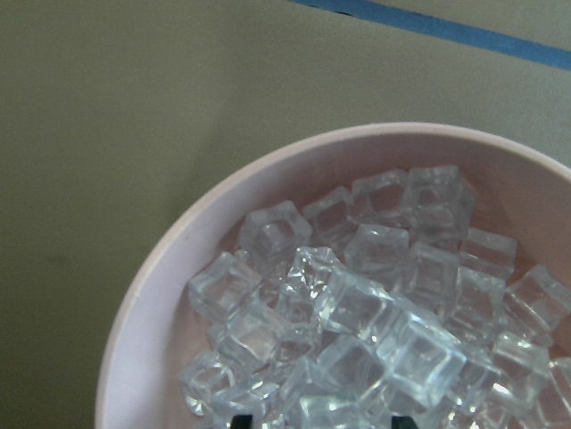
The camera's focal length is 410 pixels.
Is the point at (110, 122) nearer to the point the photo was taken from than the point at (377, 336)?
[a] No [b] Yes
a
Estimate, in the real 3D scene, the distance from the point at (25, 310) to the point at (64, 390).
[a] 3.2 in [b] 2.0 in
b
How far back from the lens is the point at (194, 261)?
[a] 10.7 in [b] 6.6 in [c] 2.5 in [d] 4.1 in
b
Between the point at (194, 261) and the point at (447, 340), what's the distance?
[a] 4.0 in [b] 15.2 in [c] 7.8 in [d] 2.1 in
a
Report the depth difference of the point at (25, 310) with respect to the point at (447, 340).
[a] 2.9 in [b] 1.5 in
a
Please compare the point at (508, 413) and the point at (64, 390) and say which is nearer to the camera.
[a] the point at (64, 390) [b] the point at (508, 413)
b
